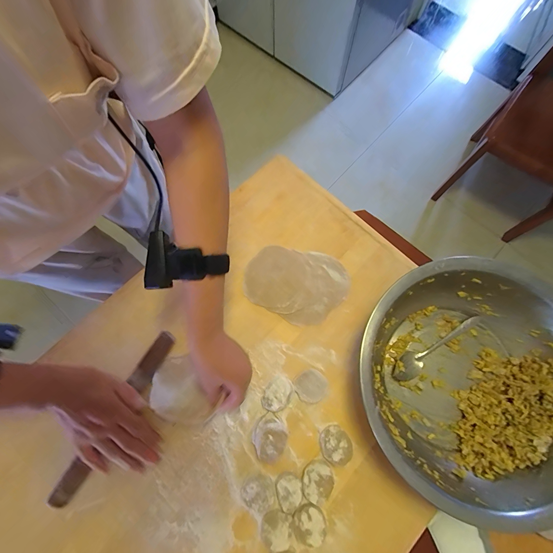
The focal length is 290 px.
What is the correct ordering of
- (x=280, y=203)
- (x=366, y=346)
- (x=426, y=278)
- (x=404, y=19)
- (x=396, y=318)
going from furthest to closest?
(x=404, y=19) → (x=280, y=203) → (x=396, y=318) → (x=426, y=278) → (x=366, y=346)

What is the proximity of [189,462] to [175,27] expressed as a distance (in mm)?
482

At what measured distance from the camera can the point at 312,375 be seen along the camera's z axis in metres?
0.432

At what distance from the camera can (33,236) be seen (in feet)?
1.276

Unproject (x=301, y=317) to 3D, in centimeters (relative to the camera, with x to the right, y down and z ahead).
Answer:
(3.9, 6.5, 46.0)

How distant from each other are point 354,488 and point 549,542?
293 mm

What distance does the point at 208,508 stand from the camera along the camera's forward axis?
0.389 metres

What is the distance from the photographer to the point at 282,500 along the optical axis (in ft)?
1.251

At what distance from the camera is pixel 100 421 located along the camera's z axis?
368 millimetres

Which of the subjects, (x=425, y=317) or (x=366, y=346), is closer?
(x=366, y=346)

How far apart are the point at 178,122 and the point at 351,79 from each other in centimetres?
126.7

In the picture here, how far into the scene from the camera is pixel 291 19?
1224 mm

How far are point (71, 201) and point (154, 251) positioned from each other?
0.518 feet

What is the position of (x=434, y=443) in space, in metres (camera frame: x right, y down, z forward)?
(0.226, 0.239, 0.413)

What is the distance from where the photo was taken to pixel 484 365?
43.4cm

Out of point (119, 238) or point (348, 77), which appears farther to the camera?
point (348, 77)

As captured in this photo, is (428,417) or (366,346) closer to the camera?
(366,346)

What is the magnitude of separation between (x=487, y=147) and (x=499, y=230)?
42.8cm

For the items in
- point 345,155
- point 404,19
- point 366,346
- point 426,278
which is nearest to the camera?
point 366,346

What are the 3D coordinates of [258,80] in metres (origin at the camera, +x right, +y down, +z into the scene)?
(-0.090, -1.007, 1.490)

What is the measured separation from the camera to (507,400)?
416 mm

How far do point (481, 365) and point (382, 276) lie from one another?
194mm

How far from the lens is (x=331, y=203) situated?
1.688 ft
